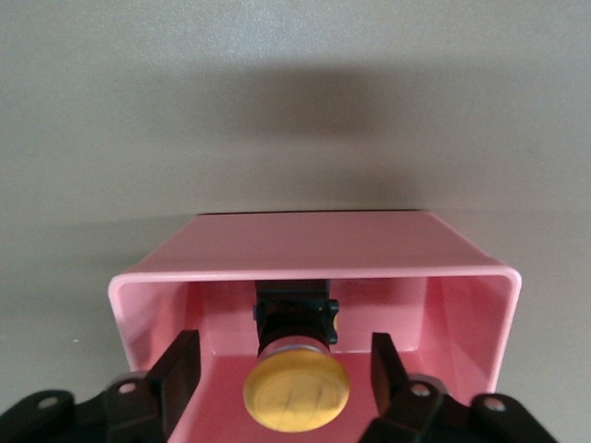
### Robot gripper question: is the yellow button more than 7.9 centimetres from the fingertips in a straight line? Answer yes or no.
no

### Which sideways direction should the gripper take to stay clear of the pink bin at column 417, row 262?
left

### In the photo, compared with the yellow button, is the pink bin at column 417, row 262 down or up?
up

